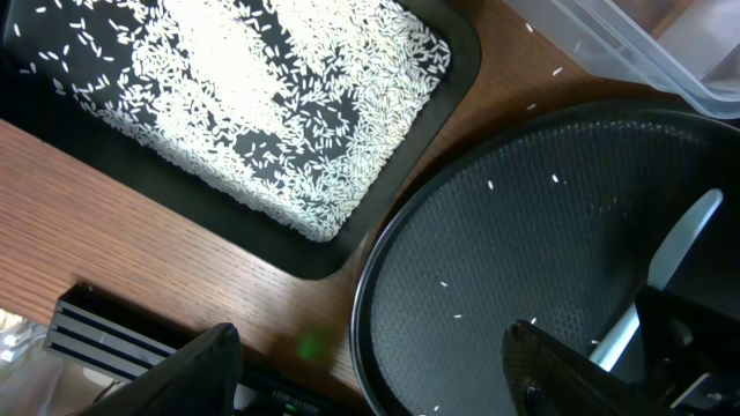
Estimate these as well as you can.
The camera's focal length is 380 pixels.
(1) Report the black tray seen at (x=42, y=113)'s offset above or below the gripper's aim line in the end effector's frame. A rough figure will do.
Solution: Up 0.02 m.
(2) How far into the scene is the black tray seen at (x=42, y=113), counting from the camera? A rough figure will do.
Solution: 0.24 m.
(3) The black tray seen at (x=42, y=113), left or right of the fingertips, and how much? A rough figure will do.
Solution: Left 0.21 m.
